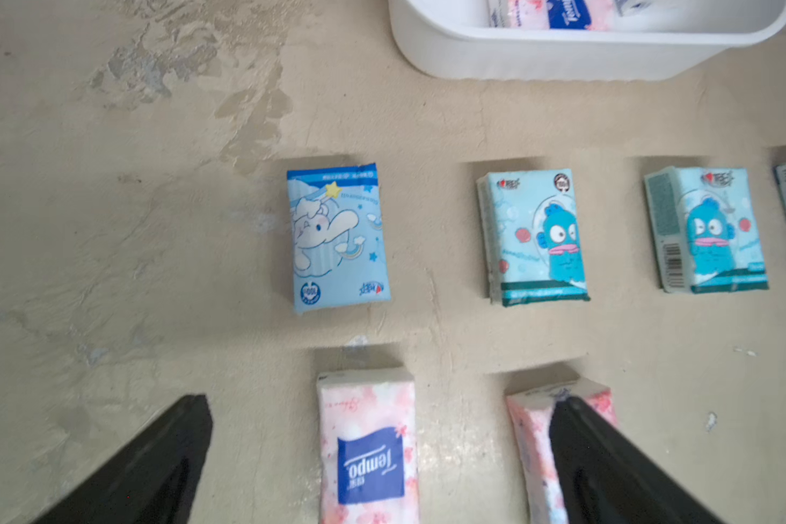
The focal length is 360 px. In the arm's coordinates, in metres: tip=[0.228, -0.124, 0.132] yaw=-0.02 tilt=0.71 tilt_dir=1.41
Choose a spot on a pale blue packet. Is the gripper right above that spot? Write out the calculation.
Pale blue packet: at (341, 276)
Spot straight below the gripper: (360, 351)
Error right in the picture ≈ -0.012 m
Error up in the picture ≈ 0.039 m
Picture right, in the arm's axes = (cos(yaw), sin(yaw)) = (cos(-0.02), sin(-0.02)) = (1.000, -0.020)
Picture up, in the arm's axes = (-sin(yaw), cos(yaw)) = (0.020, 1.000)
Move = error right × picture right + error up × picture up = -0.012 × (1.000, -0.020) + 0.039 × (0.020, 1.000) = (-0.011, 0.039) m
New position = tip + move = (0.228, -0.124) + (-0.011, 0.039) = (0.217, -0.085) m
Length of the move = √((-0.011)² + 0.039²) = 0.041 m
Lined up (within 0.02 m)? 0.041 ≥ 0.02, so no
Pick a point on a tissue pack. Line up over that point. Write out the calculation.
Tissue pack: at (698, 199)
Spot straight below the gripper: (360, 351)
Error right in the picture ≈ 0.201 m
Error up in the picture ≈ 0.080 m
Picture right, in the arm's axes = (cos(yaw), sin(yaw)) = (cos(-0.02), sin(-0.02)) = (1.000, -0.020)
Picture up, in the arm's axes = (-sin(yaw), cos(yaw)) = (0.020, 1.000)
Move = error right × picture right + error up × picture up = 0.201 × (1.000, -0.020) + 0.080 × (0.020, 1.000) = (0.203, 0.076) m
New position = tip + move = (0.228, -0.124) + (0.203, 0.076) = (0.431, -0.048) m
Length of the move = √(0.203² + 0.076²) = 0.217 m
Lined up to begin with (within 0.02 m)? 0.217 ≥ 0.02, so no
